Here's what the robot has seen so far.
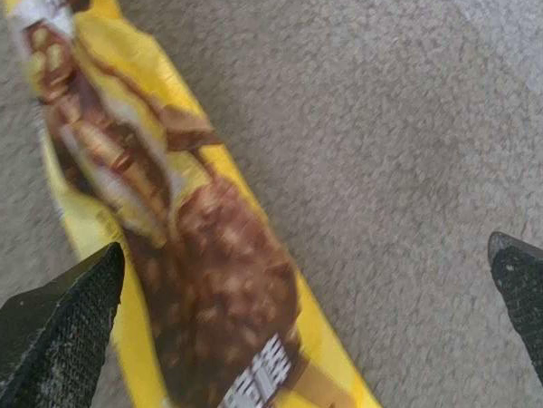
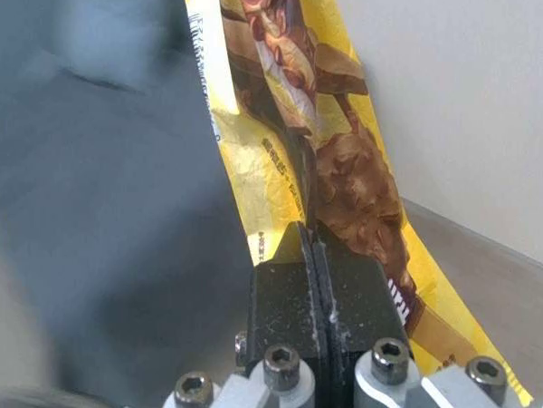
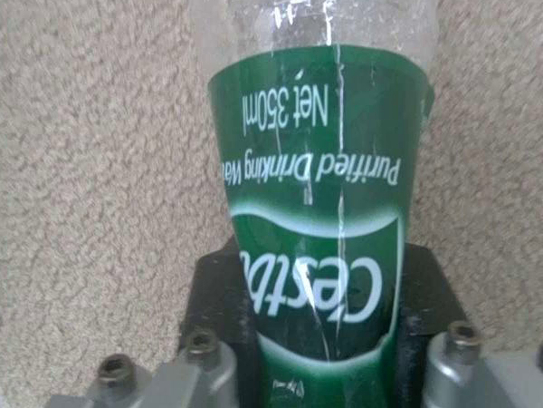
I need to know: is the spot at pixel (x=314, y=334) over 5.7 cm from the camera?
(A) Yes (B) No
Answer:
(A) Yes
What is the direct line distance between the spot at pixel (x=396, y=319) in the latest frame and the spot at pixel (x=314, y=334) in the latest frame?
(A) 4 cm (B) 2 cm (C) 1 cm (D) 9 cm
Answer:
(B) 2 cm
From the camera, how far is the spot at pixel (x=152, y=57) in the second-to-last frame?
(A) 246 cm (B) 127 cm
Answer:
(B) 127 cm
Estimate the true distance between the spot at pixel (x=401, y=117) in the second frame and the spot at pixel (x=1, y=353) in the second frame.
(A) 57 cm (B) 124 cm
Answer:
(B) 124 cm
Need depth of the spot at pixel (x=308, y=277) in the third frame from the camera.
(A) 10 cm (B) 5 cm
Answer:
(A) 10 cm
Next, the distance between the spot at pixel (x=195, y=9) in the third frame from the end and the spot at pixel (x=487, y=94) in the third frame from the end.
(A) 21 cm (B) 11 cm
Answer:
(B) 11 cm
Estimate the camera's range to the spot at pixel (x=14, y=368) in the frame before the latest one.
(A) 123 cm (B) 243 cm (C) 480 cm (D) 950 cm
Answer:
(A) 123 cm
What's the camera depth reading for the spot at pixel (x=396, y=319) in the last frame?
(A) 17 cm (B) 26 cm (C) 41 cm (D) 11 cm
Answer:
(D) 11 cm
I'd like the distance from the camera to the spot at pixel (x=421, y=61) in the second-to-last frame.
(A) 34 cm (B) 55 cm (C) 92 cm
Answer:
(C) 92 cm
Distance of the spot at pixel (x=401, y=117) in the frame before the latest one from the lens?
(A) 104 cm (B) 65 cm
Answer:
(A) 104 cm
